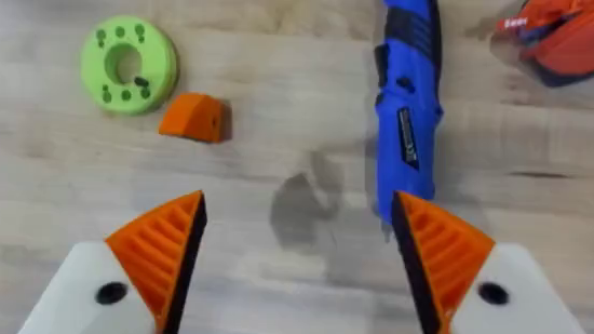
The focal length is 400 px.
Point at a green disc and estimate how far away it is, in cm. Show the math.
Location: (125, 34)
Edges: (81, 65), (178, 65)
Apparent size = 178 - 81 = 97 px
Actual size ~ 9.1 cm
Distance = focal length * actual size / apparent size = 400 * 9.1 / 97 = 37.5 cm
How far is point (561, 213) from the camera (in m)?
0.347
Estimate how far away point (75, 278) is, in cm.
12.2
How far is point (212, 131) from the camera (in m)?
0.344
